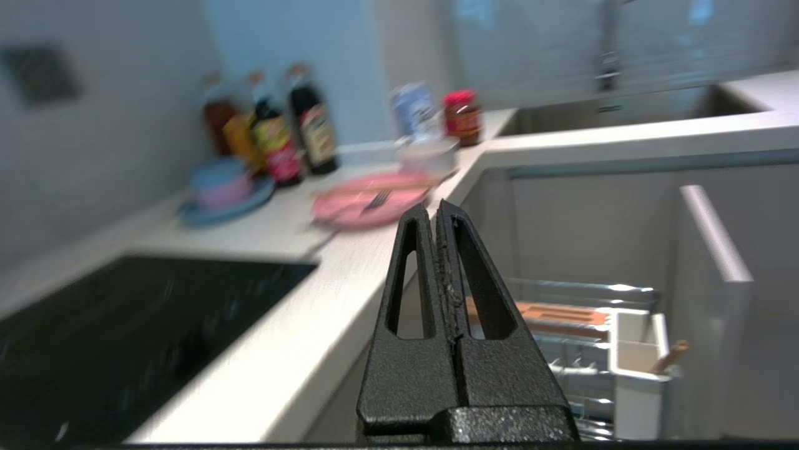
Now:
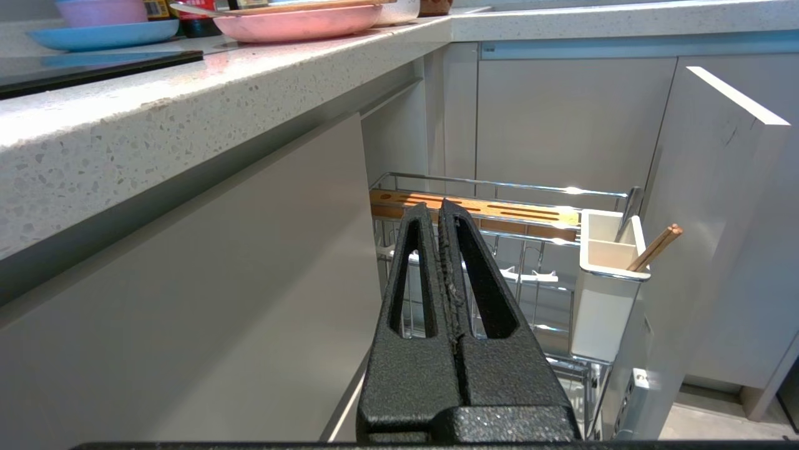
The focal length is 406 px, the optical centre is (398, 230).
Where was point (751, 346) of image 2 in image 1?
out of view
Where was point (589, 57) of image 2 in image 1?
[605, 174]
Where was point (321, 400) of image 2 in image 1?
out of view
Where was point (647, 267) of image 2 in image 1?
[668, 370]
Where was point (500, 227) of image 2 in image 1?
[542, 329]
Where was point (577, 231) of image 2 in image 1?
[607, 332]
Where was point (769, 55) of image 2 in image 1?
[763, 168]
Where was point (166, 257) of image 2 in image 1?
[318, 423]
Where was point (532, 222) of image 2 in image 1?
[569, 323]
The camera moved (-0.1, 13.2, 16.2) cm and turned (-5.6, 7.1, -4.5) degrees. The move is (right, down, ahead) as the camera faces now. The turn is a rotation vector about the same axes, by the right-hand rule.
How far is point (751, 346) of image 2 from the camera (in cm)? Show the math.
In image 1: out of view, so can't triangulate
Depth ≈ 84.4 cm
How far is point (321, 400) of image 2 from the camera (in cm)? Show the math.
In image 1: out of view, so can't triangulate
Depth ≈ 48.8 cm
